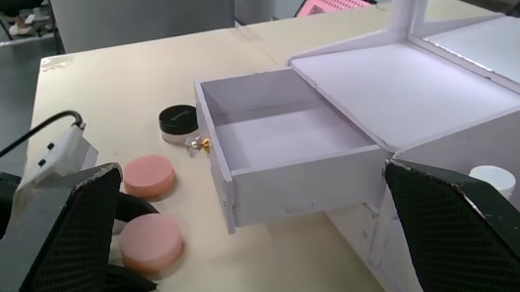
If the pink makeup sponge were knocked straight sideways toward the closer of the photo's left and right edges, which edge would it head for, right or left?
Left.
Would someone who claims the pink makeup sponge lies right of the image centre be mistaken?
Yes.
